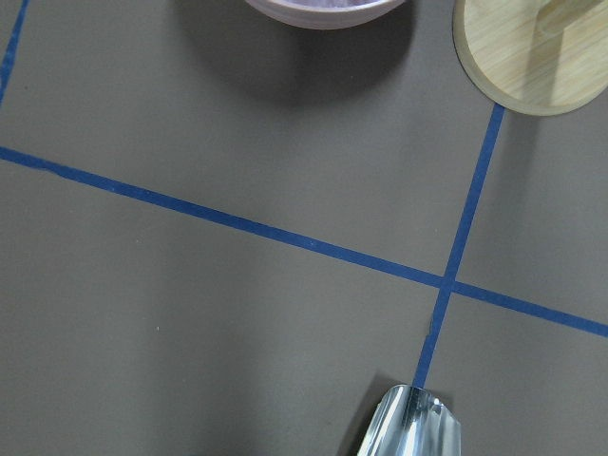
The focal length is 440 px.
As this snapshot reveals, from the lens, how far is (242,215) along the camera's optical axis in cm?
36.2

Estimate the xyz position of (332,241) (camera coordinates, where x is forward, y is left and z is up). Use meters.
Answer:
(0.365, -0.022, -0.013)

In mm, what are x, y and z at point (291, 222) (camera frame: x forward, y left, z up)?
(364, 12, 3)

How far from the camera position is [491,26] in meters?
0.36

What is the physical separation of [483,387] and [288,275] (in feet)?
0.62

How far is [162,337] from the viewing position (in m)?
0.36

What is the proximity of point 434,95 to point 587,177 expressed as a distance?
0.15 m

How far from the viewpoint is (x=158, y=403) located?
357mm

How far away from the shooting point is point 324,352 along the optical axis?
0.36 metres

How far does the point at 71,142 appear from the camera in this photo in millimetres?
358

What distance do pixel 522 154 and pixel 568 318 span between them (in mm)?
144

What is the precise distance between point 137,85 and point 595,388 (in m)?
0.46

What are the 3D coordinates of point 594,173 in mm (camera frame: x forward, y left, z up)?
(374, -246, 45)

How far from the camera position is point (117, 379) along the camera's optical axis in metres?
0.36

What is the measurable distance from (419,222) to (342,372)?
140mm

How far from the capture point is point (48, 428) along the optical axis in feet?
1.16

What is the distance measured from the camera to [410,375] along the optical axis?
365 mm

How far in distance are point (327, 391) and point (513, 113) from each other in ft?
0.92
